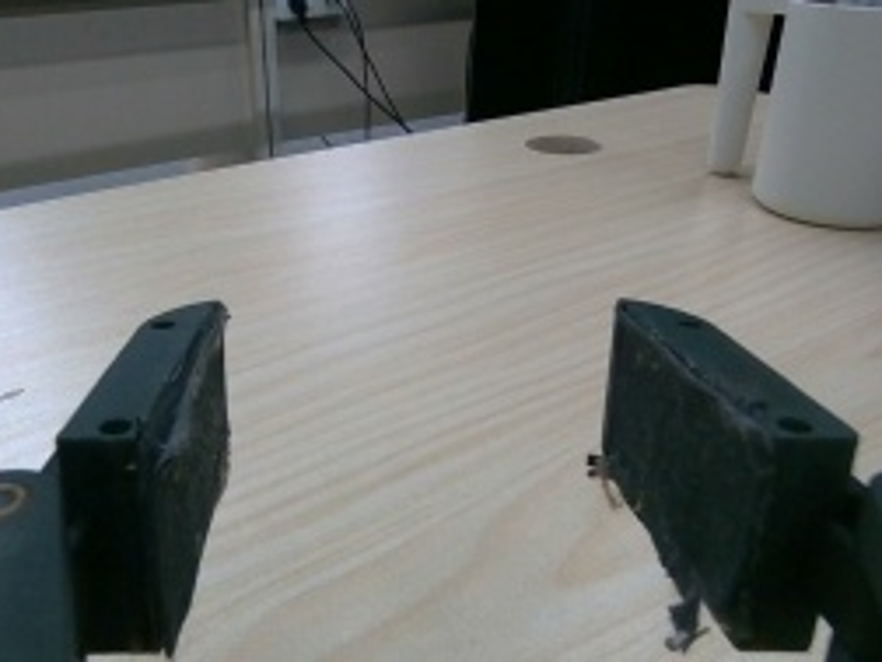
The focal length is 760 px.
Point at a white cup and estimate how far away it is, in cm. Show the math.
Pixel: (869, 64)
Edges: (829, 222), (857, 10)
Apparent size = sqrt((857 - 829)^2 + (222 - 10)^2) = 214 px
Physical size ≈ 9.3 cm
Distance = focal length * physical size / apparent size = 760 * 9.3 / 214 = 33.0 cm
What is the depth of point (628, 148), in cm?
48.9
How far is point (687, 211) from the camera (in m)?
0.381
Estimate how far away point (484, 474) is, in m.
0.205
